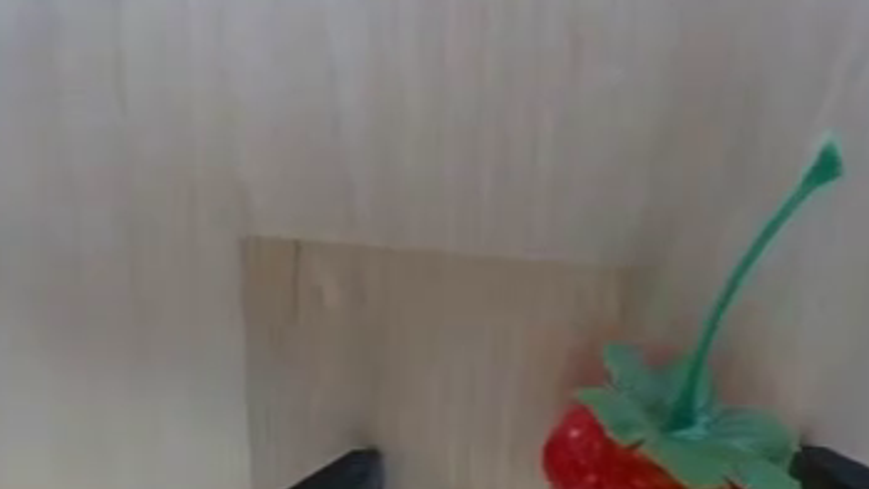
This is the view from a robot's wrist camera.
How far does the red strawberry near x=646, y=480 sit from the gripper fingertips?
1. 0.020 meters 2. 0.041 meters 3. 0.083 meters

1. 0.020 meters

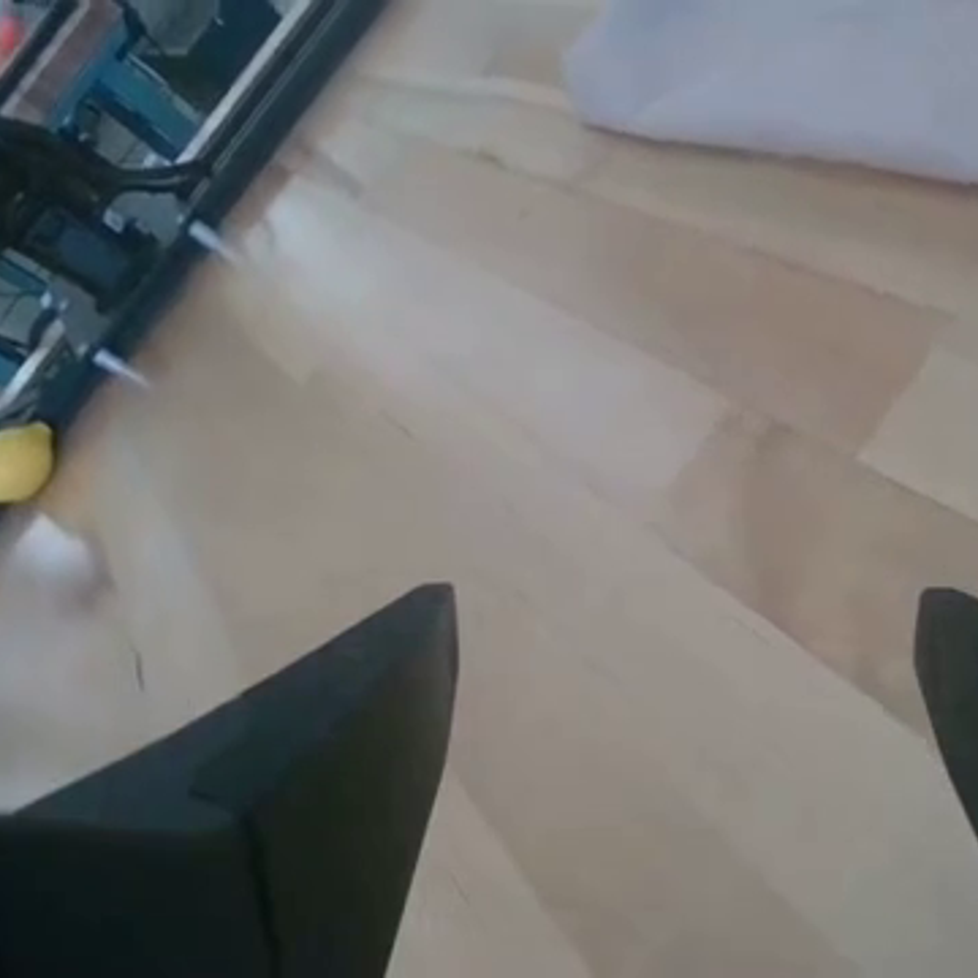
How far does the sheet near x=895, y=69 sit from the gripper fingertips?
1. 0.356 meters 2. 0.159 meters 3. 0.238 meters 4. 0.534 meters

3. 0.238 meters

